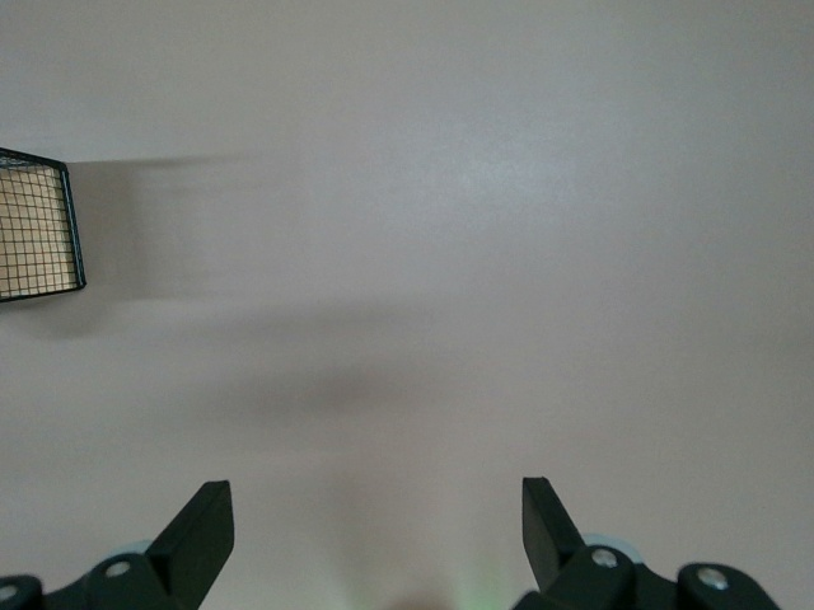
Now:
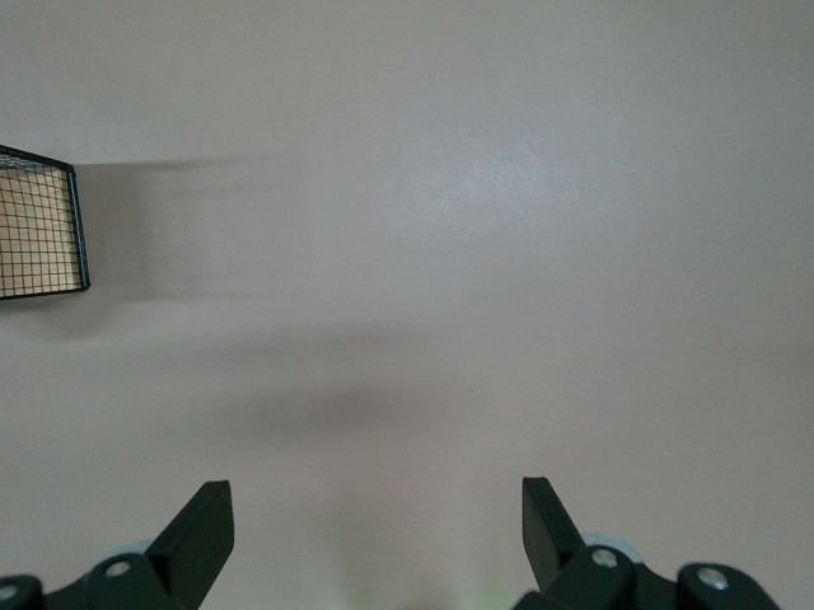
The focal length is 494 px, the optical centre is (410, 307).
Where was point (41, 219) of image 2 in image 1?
[35, 219]
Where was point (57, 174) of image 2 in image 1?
[50, 173]
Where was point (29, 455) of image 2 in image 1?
[29, 453]
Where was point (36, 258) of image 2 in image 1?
[31, 259]
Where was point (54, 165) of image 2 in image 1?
[46, 164]
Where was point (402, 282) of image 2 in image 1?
[399, 280]
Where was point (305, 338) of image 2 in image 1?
[303, 336]
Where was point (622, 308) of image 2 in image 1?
[618, 304]
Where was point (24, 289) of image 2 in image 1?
[20, 290]
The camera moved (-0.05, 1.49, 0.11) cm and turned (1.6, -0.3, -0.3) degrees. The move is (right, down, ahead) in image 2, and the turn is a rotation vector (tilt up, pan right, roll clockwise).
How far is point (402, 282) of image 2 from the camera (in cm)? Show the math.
In image 1: (399, 280)
Lens distortion: small
With the camera's turn undone = (399, 280) rotated by (-1.6, 0.3, 0.3) degrees = (402, 294)
Disparity in y = 294 - 282 = 12 px
Pixels from centre = 294 - 307 = -13 px
Depth = (focal length · move down - pixels from centre · move ahead) / disparity = (494 · 1.49 - (-13) · 0.11) / 12 = (736.06 - (-1.43)) / 12 = 737.49 / 12 = 61.5 cm
